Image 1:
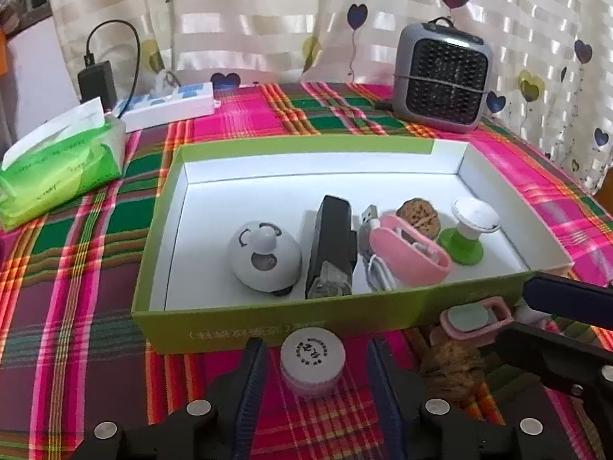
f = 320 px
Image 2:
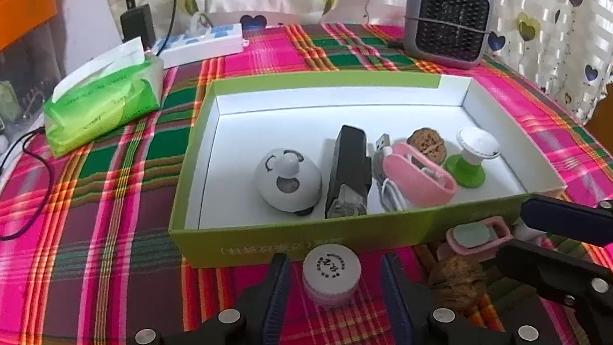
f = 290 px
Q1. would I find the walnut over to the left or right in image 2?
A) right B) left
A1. A

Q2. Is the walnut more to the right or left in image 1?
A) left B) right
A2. B

